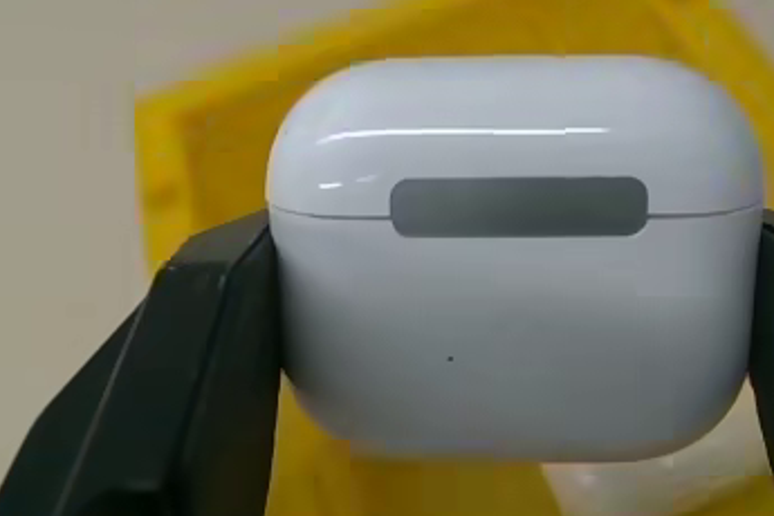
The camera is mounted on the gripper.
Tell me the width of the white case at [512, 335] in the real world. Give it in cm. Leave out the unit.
5
